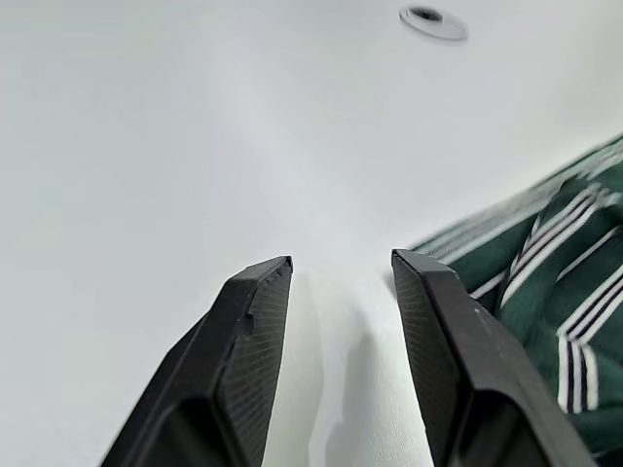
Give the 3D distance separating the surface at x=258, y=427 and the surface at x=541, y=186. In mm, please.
About 205 millimeters.
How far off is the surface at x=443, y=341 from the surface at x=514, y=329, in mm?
Somewhere around 90 millimeters.
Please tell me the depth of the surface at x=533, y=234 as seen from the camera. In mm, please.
156 millimeters, roughly.
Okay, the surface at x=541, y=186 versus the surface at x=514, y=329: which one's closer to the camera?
The surface at x=514, y=329 is nearer the lens.
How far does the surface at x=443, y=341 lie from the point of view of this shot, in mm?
Estimated at 59 millimeters.
